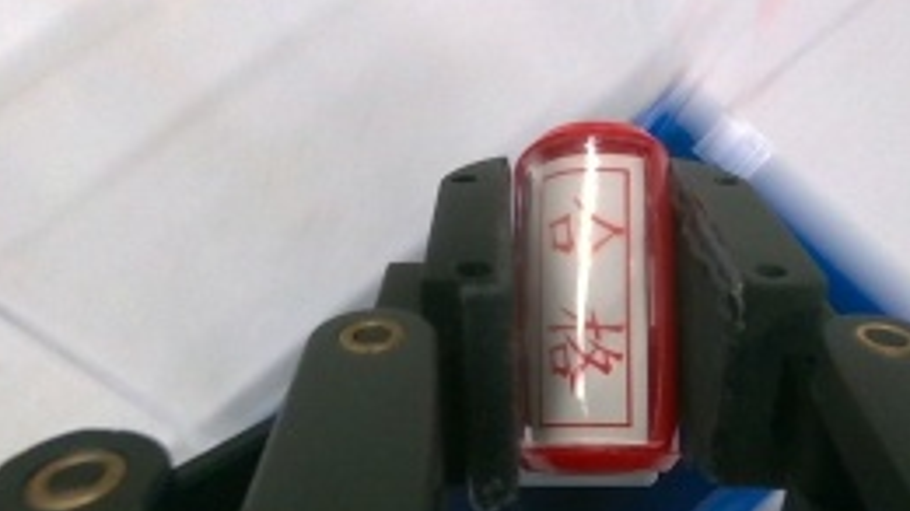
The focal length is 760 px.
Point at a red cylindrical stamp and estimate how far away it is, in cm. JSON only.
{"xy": [593, 232], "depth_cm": 10.3}
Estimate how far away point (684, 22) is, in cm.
18.2
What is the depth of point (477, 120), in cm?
18.4
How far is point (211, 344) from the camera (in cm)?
17.9
